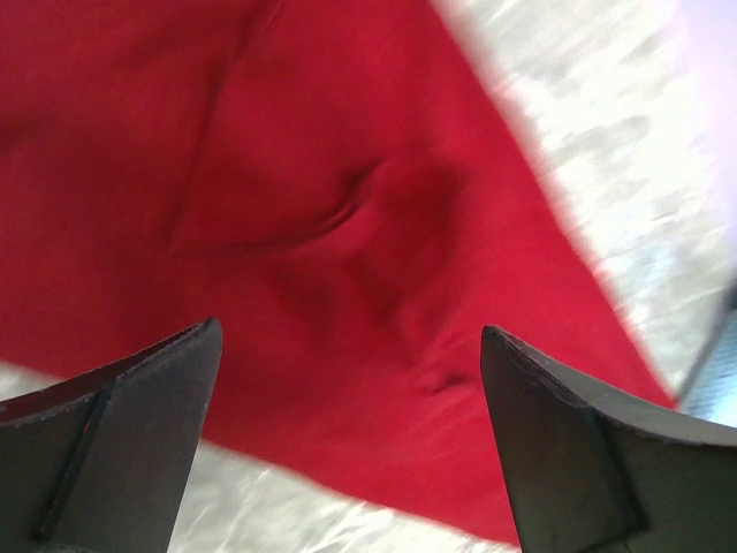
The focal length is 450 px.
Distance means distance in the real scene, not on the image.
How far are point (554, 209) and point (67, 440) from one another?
0.335 meters

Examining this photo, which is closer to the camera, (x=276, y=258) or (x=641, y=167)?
(x=276, y=258)

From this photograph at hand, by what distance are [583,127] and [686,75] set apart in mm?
148

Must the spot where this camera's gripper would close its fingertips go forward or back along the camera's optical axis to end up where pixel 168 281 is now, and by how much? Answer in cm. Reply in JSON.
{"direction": "forward", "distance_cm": 5.0}

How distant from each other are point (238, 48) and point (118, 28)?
4.6cm

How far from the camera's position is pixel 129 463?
0.093 meters

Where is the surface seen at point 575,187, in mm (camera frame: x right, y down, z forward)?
(160, -71, 344)

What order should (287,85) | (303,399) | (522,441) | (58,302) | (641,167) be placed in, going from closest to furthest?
1. (522,441)
2. (58,302)
3. (287,85)
4. (303,399)
5. (641,167)

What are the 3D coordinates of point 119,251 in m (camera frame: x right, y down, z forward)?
(-0.102, -0.011, 0.185)

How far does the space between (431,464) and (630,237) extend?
0.273 m

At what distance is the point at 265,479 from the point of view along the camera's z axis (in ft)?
0.836

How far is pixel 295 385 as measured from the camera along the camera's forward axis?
0.248m

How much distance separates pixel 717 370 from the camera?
1.800 feet

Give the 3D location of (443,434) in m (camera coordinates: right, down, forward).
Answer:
(0.056, 0.113, 0.326)

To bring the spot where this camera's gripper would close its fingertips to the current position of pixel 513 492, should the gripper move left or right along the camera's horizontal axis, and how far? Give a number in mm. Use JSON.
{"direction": "right", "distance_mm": 43}

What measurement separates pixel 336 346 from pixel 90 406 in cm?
17.9

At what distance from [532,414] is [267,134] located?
0.542 feet

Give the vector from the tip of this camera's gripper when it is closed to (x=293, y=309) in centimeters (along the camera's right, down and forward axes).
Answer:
(-3.3, -0.2, 8.7)

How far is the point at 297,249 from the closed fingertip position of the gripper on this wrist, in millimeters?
91

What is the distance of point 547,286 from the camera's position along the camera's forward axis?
354 mm

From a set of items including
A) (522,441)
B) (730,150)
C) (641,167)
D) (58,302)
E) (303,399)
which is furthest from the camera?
(730,150)

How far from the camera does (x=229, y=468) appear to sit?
0.240 metres

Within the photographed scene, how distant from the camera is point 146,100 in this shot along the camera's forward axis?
17.7cm

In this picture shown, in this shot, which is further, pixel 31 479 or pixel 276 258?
pixel 276 258

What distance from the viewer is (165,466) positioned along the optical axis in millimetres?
109

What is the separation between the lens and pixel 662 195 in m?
0.421

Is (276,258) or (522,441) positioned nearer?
(522,441)
